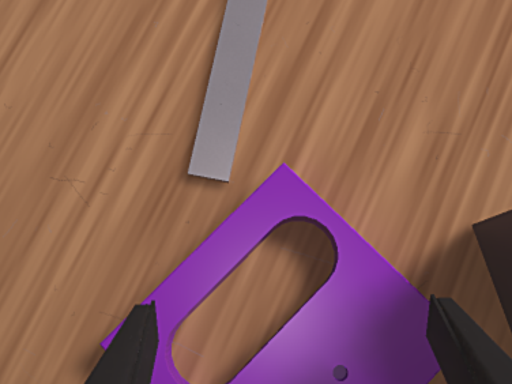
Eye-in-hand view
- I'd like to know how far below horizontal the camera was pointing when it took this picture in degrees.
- About 79°.
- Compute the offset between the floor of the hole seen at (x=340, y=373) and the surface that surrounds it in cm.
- About 0.4cm.
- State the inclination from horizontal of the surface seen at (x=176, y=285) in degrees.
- About 0°.
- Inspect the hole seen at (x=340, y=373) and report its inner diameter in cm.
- About 0.5cm.
